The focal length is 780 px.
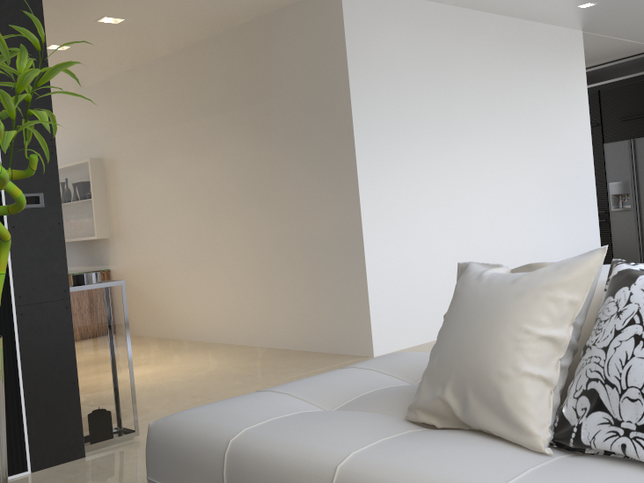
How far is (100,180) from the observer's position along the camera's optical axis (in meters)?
8.80

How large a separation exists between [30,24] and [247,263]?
3621 mm

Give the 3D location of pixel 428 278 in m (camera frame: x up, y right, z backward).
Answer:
(-0.31, 0.89, -6.62)

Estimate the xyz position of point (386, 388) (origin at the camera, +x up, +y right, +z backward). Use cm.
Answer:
(-53, 23, -283)

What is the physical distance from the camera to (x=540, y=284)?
6.92ft

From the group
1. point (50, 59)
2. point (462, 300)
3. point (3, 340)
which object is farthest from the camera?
point (50, 59)

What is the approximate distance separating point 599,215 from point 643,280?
32.3 feet

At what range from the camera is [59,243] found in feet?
12.7

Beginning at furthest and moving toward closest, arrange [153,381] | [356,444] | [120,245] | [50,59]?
1. [120,245]
2. [50,59]
3. [153,381]
4. [356,444]

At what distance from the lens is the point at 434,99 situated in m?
6.78

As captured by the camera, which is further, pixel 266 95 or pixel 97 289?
pixel 266 95

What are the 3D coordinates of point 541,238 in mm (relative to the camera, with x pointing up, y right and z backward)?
(27, 2181, -7908)

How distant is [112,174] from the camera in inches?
343

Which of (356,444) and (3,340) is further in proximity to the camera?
(3,340)

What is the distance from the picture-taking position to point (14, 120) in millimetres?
1398

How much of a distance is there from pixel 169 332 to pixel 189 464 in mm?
5793

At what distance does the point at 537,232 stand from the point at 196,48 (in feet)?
12.5

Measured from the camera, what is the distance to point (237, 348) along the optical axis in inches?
279

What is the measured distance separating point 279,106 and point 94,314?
10.2 ft

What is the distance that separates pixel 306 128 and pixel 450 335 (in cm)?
436

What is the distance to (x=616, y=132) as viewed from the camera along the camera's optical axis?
10.9 metres

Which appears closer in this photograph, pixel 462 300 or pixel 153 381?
pixel 462 300

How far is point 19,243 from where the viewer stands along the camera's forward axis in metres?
3.74
